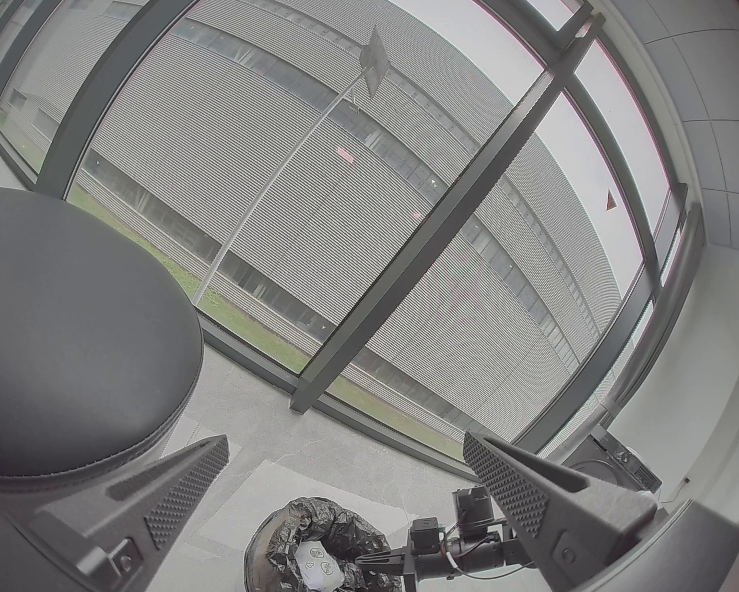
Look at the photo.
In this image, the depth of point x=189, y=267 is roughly 81.6 centimeters.
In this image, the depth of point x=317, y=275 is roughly 91.1 centimeters.
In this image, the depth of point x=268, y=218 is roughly 82.1 centimeters.
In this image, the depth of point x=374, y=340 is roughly 100.4 centimeters.
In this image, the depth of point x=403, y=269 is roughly 84.2 centimeters.
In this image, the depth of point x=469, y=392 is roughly 118.5 centimeters.
